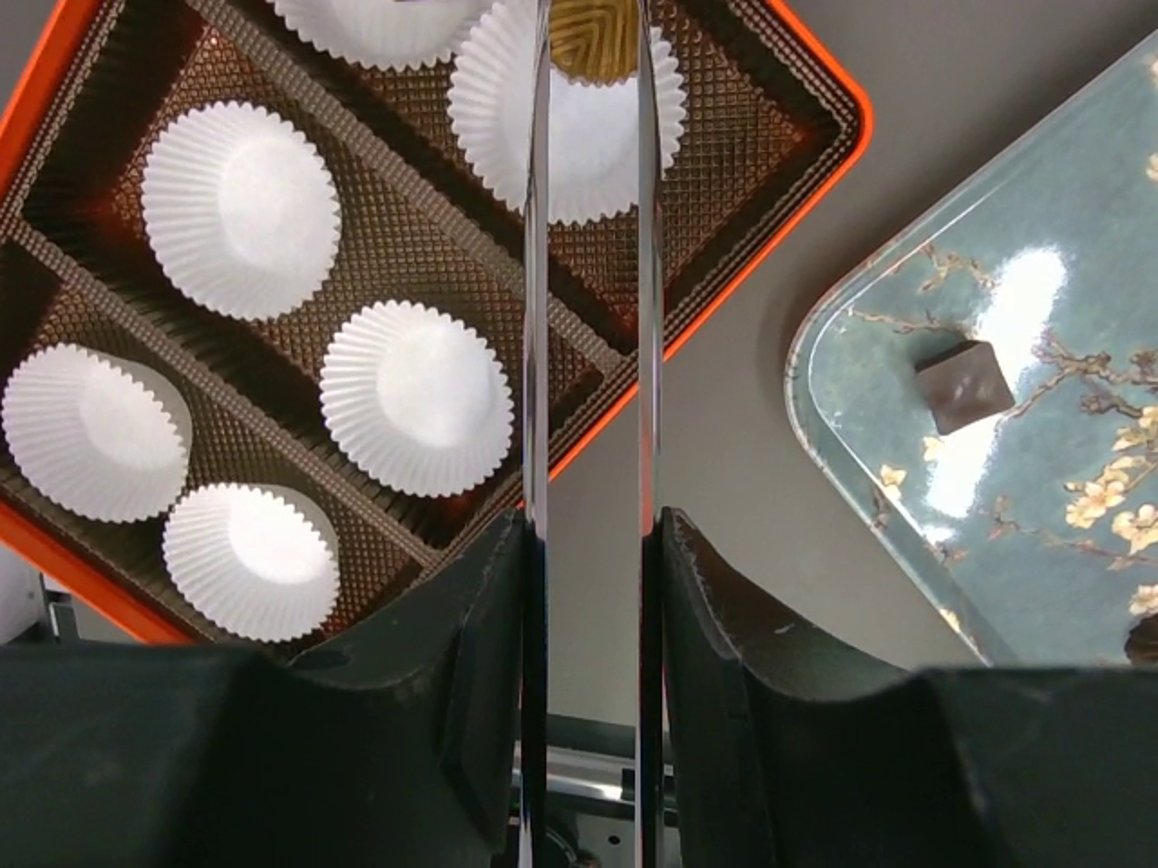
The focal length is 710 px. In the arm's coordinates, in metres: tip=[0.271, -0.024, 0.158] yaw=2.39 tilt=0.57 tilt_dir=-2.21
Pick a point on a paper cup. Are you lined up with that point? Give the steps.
Paper cup: pixel (243, 221)
Where the gripper would land: (616, 414)
Error right in the picture ~ -0.143 m
Error up in the picture ~ 0.062 m
Picture right, in the arm's axes = (cos(yaw), sin(yaw)) = (cos(2.39), sin(2.39)) = (-0.731, 0.683)
Picture up, in the arm's axes = (-sin(yaw), cos(yaw)) = (-0.683, -0.731)
Move = error right * picture right + error up * picture up = -0.143 * (-0.731, 0.683) + 0.062 * (-0.683, -0.731) = (0.062, -0.143) m
Goal = tip + move = (0.271, -0.024) + (0.062, -0.143) = (0.333, -0.167) m
Length of the move = sqrt(0.062**2 + (-0.143)**2) = 0.156 m
Lined up (within 0.02 m)? 0.156 >= 0.02, so no
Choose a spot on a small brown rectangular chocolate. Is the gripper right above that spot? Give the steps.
Small brown rectangular chocolate: pixel (963, 384)
Where the gripper would land: (616, 414)
Error right in the picture ~ 0.121 m
Error up in the picture ~ 0.004 m
Picture right, in the arm's axes = (cos(yaw), sin(yaw)) = (cos(2.39), sin(2.39)) = (-0.731, 0.683)
Picture up, in the arm's axes = (-sin(yaw), cos(yaw)) = (-0.683, -0.731)
Move = error right * picture right + error up * picture up = 0.121 * (-0.731, 0.683) + 0.004 * (-0.683, -0.731) = (-0.091, 0.080) m
Goal = tip + move = (0.271, -0.024) + (-0.091, 0.080) = (0.180, 0.056) m
Length of the move = sqrt((-0.091)**2 + 0.080**2) = 0.121 m
Lined up (within 0.02 m)? 0.121 >= 0.02, so no
